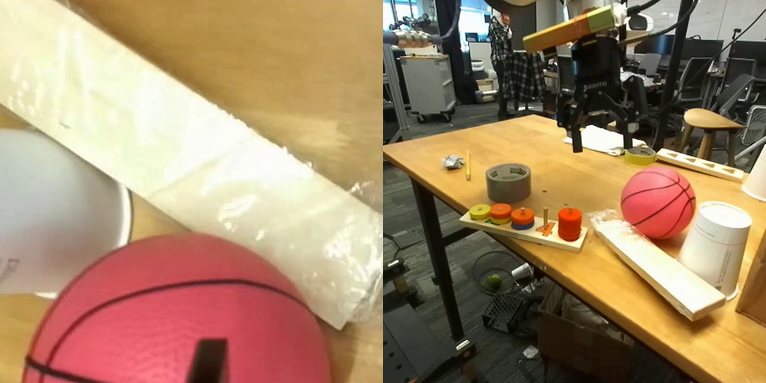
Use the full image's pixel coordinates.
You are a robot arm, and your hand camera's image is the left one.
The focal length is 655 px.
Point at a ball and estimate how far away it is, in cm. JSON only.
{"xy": [127, 326], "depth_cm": 21.9}
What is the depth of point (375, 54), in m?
0.287
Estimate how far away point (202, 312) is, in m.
0.222
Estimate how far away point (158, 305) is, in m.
0.221
